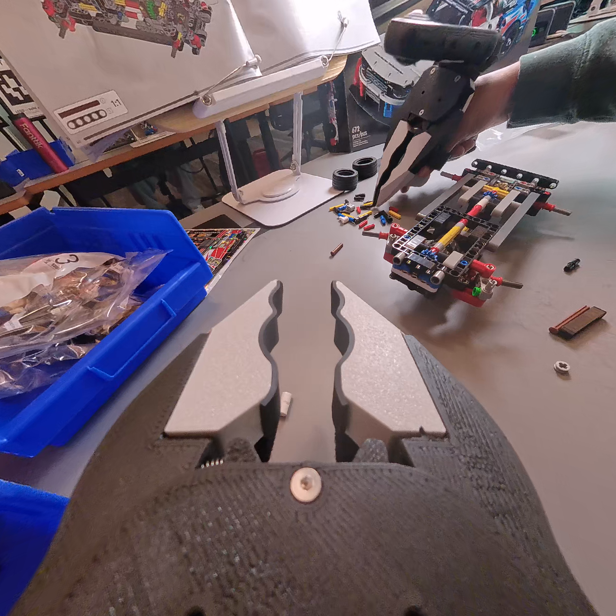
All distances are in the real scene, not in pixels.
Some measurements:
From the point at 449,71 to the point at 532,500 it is 39.0 centimetres.
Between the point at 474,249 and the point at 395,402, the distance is 18.9 centimetres.
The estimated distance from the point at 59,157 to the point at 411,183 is 161.6 centimetres.
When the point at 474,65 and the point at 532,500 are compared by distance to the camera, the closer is the point at 532,500.
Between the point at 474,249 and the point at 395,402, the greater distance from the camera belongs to the point at 474,249.
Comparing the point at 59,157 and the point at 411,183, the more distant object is the point at 59,157.
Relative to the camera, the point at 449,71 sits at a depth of 28.1 centimetres.
